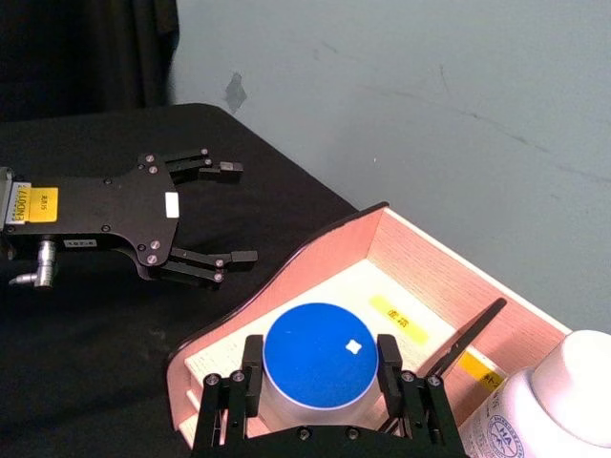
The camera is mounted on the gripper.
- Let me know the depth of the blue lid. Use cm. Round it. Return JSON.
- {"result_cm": 15}
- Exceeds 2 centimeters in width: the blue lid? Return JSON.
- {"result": true}
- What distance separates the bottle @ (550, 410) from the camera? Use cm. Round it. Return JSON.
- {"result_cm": 14}
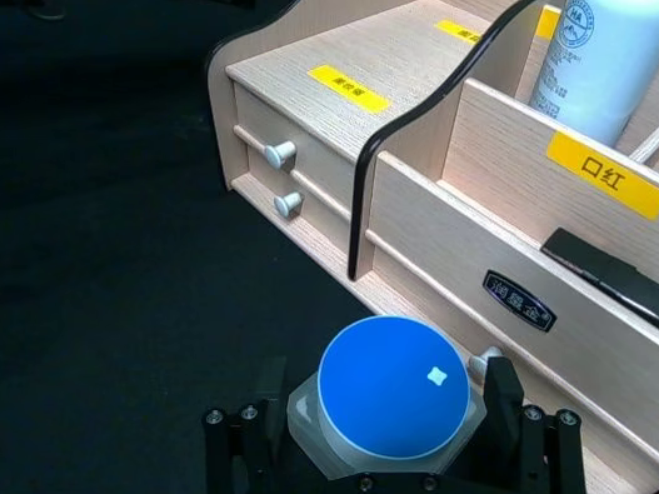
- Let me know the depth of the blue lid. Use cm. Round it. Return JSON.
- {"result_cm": 17}
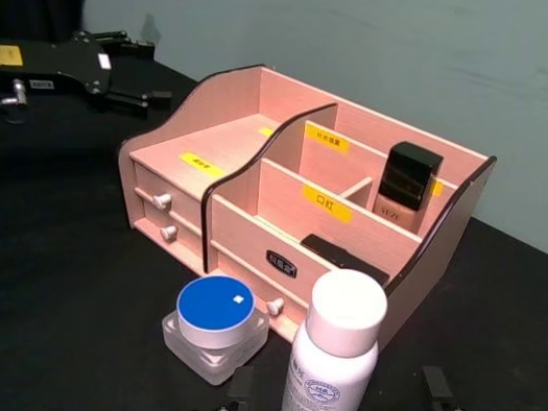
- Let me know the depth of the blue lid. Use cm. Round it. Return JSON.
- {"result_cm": 29}
